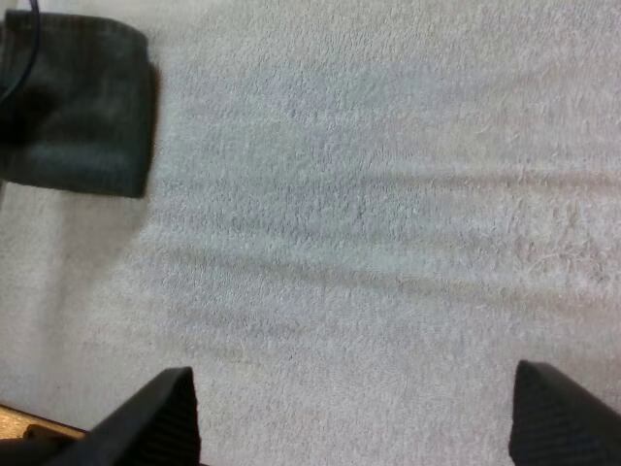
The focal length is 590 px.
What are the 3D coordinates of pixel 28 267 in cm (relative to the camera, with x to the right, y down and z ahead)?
(-28.1, 2.4, 58.0)

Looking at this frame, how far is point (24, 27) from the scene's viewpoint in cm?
48.3

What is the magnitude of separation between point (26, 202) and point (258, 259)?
1.006 feet

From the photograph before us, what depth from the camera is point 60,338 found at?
1.742ft

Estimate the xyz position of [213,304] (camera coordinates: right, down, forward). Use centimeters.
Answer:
(-7.9, 4.7, 45.1)

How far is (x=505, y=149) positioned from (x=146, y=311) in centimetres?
30.4

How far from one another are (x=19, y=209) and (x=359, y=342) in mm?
414

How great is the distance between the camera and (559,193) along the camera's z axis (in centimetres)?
34.2

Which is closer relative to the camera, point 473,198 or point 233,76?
point 473,198

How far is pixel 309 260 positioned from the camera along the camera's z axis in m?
0.417

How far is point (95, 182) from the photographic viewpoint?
518 mm

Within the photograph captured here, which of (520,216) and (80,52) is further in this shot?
(80,52)

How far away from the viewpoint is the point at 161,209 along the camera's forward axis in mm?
507

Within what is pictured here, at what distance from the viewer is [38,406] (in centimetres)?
52.4

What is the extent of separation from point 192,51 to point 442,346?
352 mm

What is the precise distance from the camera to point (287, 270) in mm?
424

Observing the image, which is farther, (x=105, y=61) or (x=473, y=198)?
(x=105, y=61)

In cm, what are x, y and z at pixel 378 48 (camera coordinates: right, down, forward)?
(4.5, -14.2, 43.3)

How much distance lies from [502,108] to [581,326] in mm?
142

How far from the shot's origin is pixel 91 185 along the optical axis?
1.710 ft

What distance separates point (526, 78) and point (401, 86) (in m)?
0.085
